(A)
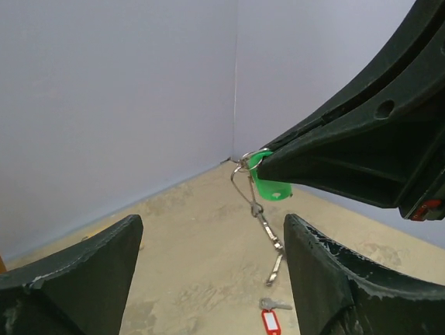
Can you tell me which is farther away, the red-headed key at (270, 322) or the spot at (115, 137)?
The spot at (115, 137).
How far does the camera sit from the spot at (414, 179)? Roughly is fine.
0.15 m.
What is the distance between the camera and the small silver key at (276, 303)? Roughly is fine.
0.49 m.
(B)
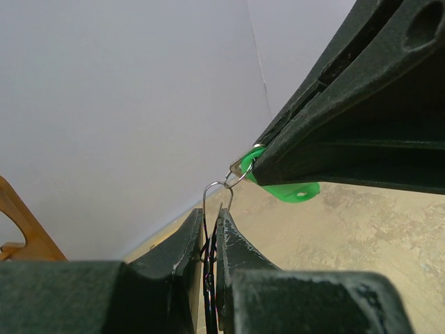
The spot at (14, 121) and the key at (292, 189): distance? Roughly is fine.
0.56 m.
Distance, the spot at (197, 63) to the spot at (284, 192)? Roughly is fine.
0.64 m.
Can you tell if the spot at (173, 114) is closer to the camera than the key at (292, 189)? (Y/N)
N.
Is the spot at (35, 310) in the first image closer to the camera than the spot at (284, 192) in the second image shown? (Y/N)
Y.
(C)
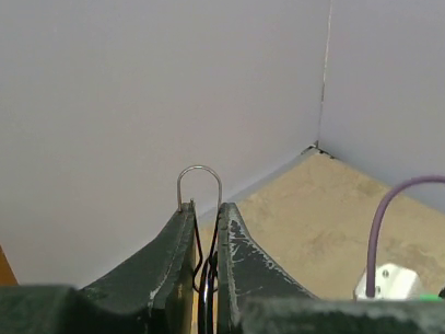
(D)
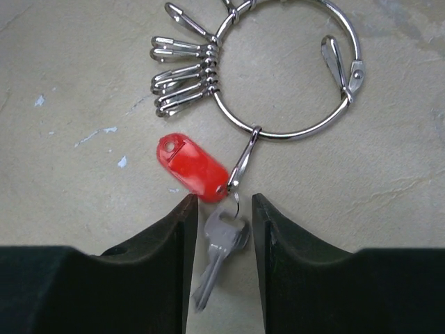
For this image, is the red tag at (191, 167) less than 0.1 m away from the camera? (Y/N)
N.
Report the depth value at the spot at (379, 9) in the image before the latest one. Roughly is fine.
0.73 m.
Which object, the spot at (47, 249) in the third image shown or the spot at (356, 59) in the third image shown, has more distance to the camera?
The spot at (356, 59) in the third image shown.
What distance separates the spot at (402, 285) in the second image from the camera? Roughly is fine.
0.39 m.
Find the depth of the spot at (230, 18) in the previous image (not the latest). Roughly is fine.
0.65 m.
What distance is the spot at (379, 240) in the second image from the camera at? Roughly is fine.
0.47 m.
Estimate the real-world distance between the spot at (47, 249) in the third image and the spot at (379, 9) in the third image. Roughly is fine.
0.67 m.
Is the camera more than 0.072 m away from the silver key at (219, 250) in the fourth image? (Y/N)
Y.
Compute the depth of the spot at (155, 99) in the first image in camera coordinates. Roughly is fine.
0.73 m.
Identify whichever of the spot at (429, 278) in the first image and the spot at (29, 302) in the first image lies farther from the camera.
The spot at (429, 278) in the first image.
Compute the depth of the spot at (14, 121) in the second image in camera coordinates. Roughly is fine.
0.49 m.
